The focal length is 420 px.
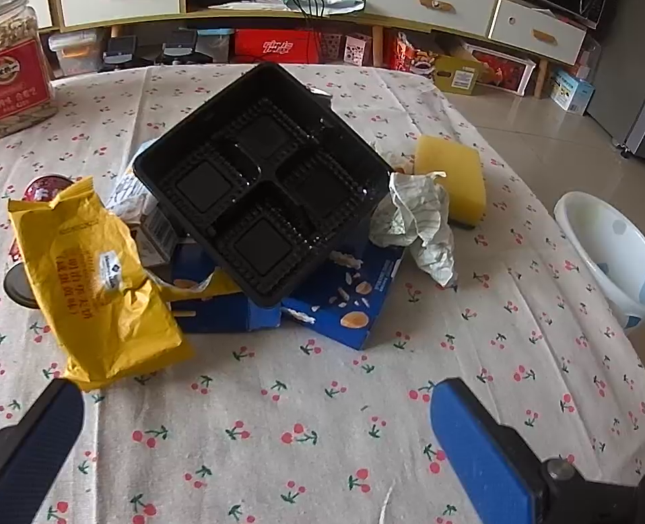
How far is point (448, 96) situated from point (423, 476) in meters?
1.331

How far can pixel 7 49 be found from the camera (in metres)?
0.278

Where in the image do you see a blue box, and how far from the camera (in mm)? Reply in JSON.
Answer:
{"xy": [341, 308], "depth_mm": 240}

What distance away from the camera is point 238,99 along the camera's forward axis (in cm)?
24.1

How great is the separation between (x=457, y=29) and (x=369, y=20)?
0.323 metres

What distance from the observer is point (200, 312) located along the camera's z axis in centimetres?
23.6

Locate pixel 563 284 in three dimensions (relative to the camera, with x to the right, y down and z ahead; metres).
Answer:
(0.218, 0.019, 0.327)

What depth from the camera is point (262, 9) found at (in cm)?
105.3

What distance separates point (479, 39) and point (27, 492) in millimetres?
1603

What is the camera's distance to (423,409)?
22.9cm

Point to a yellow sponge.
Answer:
(452,170)

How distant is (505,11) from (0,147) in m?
1.505

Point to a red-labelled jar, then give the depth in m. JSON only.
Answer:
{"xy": [7, 69], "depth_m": 0.292}

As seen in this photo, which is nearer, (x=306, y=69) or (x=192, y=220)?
(x=192, y=220)

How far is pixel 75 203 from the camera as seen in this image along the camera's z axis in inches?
8.09

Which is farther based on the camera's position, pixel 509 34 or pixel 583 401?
pixel 509 34

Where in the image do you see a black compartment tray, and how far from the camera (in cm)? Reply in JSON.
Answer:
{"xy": [266, 183], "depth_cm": 23.6}

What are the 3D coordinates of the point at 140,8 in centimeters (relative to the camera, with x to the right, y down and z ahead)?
(-49.6, -74.5, 95.3)

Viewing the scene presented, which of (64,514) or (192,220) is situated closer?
(64,514)

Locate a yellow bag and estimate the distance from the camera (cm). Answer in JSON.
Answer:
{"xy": [95, 281], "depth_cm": 20.4}

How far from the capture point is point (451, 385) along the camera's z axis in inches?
4.18

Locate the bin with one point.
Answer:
(613, 257)

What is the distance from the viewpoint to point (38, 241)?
7.45 inches
